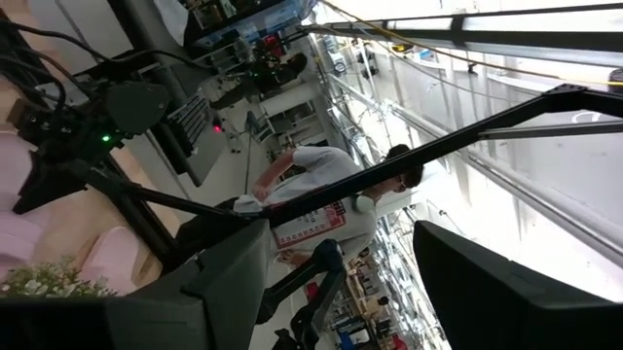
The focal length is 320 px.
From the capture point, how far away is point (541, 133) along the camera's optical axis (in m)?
0.640

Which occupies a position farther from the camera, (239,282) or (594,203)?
(594,203)

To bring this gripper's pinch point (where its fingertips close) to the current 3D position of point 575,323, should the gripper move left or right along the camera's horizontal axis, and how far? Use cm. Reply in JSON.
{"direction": "right", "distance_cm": 3.0}

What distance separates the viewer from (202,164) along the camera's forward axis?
1.078 meters

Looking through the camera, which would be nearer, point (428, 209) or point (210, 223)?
point (210, 223)

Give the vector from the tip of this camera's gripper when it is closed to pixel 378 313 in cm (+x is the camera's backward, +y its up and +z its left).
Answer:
(-439.5, -192.7, -90.6)

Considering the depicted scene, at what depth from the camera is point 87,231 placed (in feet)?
1.880

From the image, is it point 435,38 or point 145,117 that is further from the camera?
point 435,38

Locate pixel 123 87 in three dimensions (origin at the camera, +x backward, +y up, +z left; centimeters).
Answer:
(-37.5, 10.9, 22.9)

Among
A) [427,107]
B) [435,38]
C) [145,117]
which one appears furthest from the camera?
[427,107]

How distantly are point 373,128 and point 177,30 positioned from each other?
4.564 m

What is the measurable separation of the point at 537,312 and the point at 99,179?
0.743 meters

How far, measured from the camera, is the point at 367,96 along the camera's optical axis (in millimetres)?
5234

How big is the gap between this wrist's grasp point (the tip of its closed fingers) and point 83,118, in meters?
0.420

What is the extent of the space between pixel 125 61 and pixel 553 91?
42.34 inches

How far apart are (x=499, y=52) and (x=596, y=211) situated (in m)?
1.636

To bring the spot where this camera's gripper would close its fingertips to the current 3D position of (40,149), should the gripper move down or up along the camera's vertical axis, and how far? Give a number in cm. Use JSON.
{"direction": "up", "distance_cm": 5.6}

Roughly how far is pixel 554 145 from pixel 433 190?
2.092m

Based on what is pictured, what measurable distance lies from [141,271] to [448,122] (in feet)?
12.497

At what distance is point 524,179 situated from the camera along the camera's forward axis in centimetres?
285.4

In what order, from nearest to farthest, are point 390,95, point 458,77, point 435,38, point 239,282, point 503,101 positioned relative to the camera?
1. point 239,282
2. point 435,38
3. point 503,101
4. point 458,77
5. point 390,95

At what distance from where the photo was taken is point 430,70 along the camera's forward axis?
146.09 inches

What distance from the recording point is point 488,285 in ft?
0.221

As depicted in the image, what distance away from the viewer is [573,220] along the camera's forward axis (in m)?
2.300

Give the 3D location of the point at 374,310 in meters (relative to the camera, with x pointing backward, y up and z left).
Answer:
(-4.490, -1.898, -0.858)

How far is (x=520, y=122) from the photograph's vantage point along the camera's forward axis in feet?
2.376

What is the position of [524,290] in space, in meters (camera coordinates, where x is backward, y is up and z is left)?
(-0.060, -0.022, -0.041)
